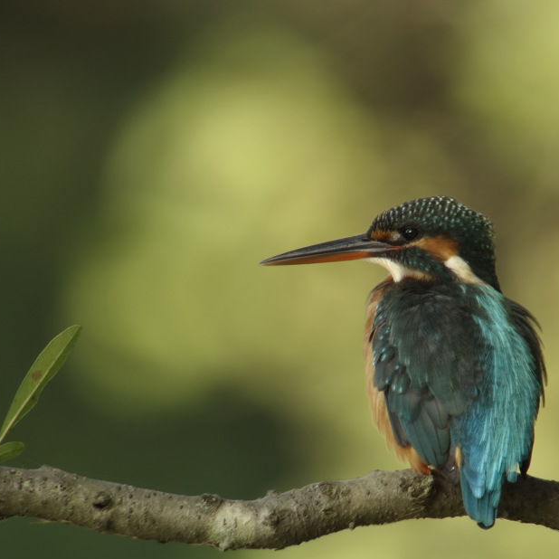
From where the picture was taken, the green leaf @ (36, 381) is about 16.8 in away.
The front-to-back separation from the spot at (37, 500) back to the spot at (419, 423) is 3.9 in.
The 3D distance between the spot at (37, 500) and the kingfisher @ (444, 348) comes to 6.4 in.
